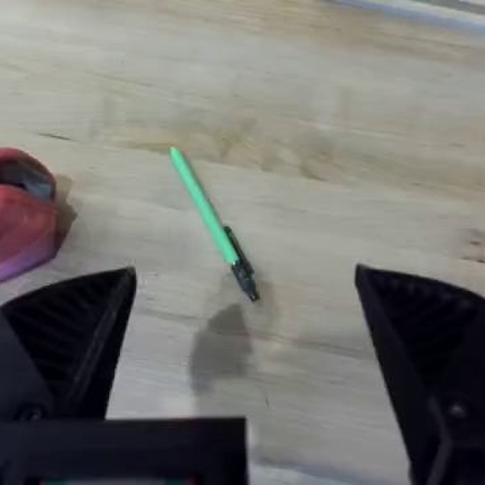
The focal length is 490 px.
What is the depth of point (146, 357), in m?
0.383
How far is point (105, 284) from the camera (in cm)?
16.6
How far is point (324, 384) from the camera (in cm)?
37.1
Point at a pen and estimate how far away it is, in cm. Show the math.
Position in the image: (210, 220)
Edges: (175, 147), (257, 300)
Span in pixels = √((257 − 175)² + (300 − 147)²) = 174 px
Real span ≈ 14.5 cm
Depth = focal length × real span ÷ span in pixels = 490 × 14.5 ÷ 174 = 40.8 cm
